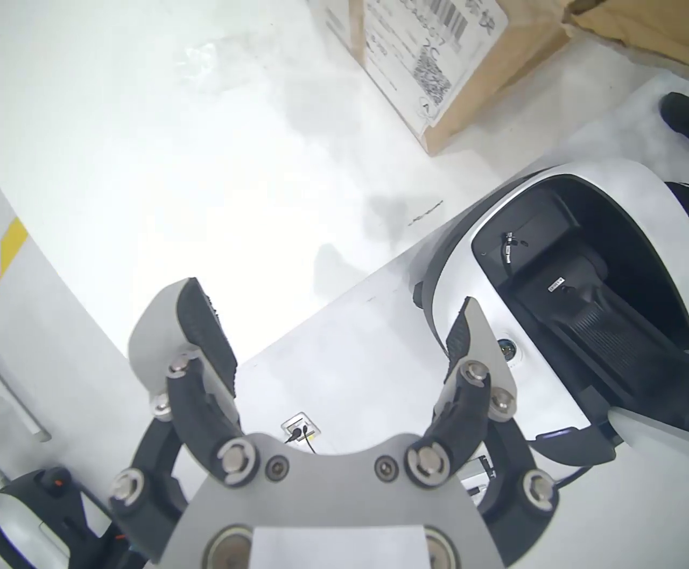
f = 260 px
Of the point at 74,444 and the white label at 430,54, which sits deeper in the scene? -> The point at 74,444
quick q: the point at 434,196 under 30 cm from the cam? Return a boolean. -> True
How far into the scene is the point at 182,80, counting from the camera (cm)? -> Approx. 22.8 cm
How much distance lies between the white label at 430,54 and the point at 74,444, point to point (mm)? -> Approx. 1814 mm
